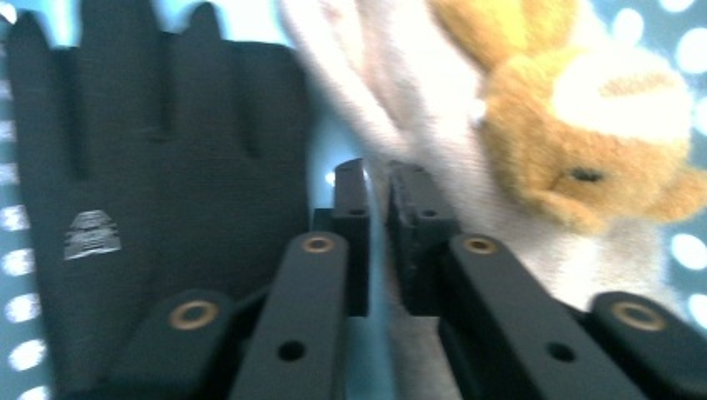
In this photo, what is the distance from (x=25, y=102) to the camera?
0.394 feet

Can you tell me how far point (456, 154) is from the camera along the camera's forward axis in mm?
92

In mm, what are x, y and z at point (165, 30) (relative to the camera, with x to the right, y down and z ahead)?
(-67, -61, 128)

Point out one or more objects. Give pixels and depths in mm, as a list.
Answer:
- black glove [159,157]: 121 mm
- plush toy [576,125]: 82 mm

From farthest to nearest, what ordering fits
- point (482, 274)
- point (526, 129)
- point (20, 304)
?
point (20, 304) > point (526, 129) > point (482, 274)

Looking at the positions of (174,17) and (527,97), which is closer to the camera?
(527,97)

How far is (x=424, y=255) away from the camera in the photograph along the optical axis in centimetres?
7.8

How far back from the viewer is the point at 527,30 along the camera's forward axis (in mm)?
94

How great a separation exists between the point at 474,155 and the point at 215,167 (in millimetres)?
82

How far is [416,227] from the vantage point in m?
0.077

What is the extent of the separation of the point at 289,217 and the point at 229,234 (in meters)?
0.020

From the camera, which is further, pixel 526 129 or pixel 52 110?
pixel 52 110

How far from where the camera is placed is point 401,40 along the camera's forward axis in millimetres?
96

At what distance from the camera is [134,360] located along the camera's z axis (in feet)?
0.165

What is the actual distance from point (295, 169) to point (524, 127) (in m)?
0.072

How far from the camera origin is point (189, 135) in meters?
0.121

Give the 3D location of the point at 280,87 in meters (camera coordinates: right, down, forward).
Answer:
(-0.025, -0.039, 0.126)

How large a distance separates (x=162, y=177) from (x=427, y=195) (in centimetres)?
8.8
